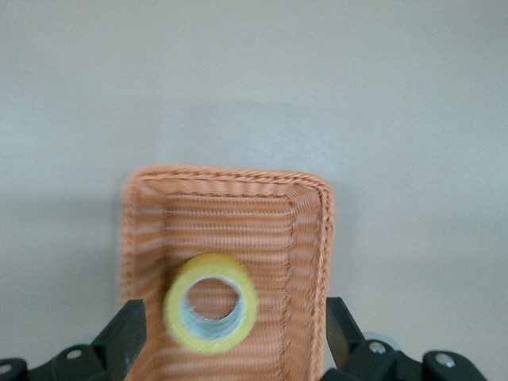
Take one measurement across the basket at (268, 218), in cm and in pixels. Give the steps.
Real span ≈ 24.3 cm
Endpoints: (120, 272), (328, 278)
Span in the image = √((328 - 120)² + (278 - 272)²) = 208 px
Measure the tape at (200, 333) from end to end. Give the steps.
Real span ≈ 12.0 cm
Endpoints: (187, 348), (238, 262)
Span in the image = √((238 - 187)² + (348 - 262)²) = 100 px
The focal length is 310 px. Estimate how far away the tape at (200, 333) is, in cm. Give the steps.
Distance from the camera = focal length × real span / span in the image = 310 × 12.0 / 100 = 37.2 cm
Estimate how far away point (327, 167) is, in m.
0.421
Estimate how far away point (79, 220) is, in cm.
39.0
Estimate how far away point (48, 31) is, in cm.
37.5
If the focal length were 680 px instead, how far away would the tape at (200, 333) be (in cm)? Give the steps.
Distance from the camera = focal length × real span / span in the image = 680 × 12.0 / 100 = 81.6 cm
